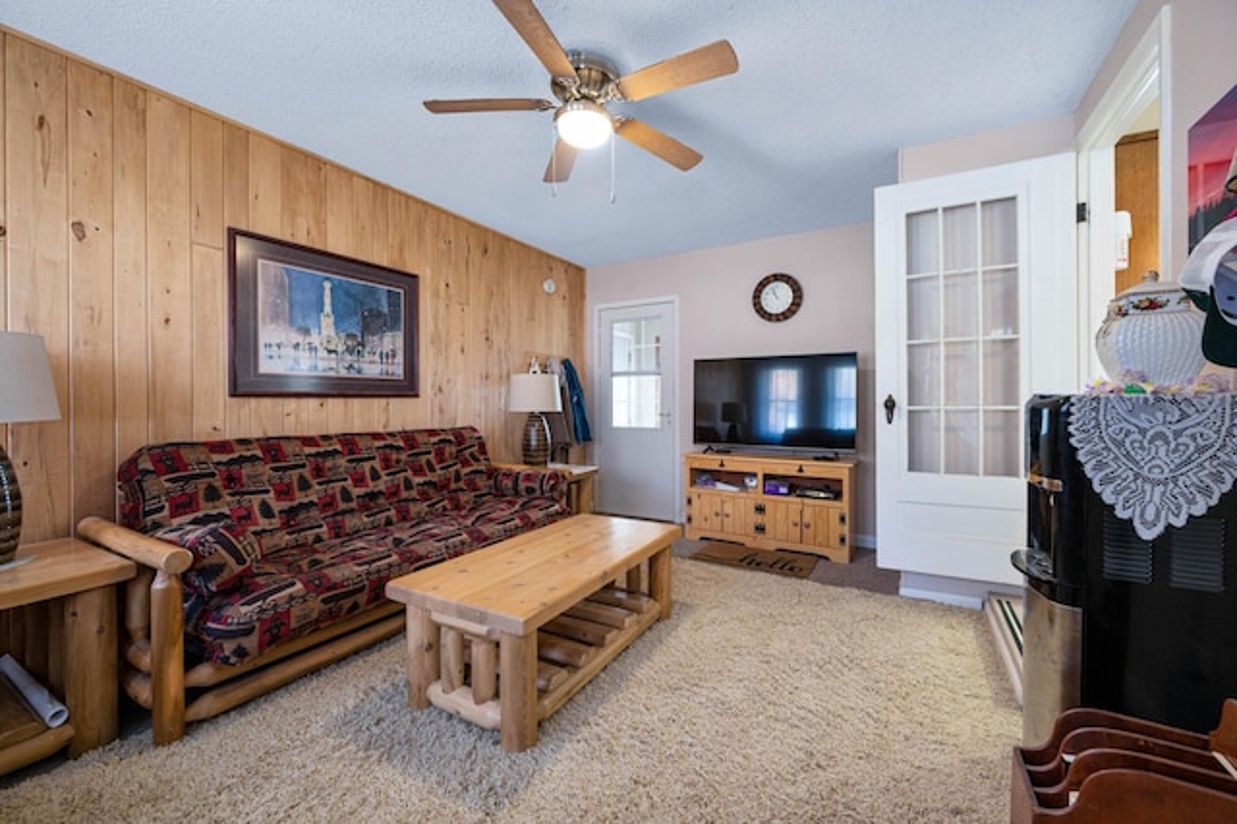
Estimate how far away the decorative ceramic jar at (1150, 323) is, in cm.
103.6
